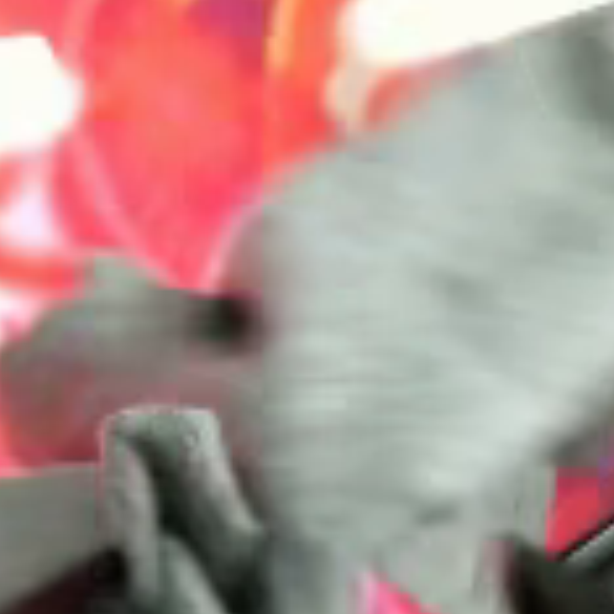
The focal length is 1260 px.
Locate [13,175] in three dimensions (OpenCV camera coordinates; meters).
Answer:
(-0.108, -0.048, 0.470)

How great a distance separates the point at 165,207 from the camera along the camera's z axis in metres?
0.509

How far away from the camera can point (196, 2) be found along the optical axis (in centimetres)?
53.7

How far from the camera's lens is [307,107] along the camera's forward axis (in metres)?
0.564

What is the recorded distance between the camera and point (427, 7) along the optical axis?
0.618 metres

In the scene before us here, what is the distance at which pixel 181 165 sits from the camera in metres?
0.518

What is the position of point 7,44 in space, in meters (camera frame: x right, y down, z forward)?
(-0.112, -0.098, 0.479)

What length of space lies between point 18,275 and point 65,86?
7.9cm

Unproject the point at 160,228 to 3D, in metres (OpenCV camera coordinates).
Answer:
(-0.058, -0.031, 0.506)

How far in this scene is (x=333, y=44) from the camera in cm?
57.7

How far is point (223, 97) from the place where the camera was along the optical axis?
536 millimetres

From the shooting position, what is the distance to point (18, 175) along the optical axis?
471 millimetres

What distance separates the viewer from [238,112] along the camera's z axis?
0.540 meters
